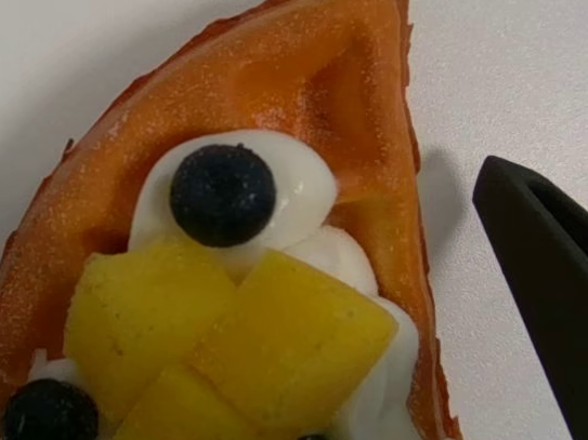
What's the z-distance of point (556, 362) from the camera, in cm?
It's 10 centimetres away.
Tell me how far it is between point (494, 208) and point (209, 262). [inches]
Straight line: 2 inches.
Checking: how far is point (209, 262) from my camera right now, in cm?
The depth is 9 centimetres.
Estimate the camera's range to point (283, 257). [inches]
That's 3 inches.
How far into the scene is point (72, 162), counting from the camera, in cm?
Point (72, 162) sits about 10 centimetres away.
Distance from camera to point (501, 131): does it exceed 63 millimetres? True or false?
True
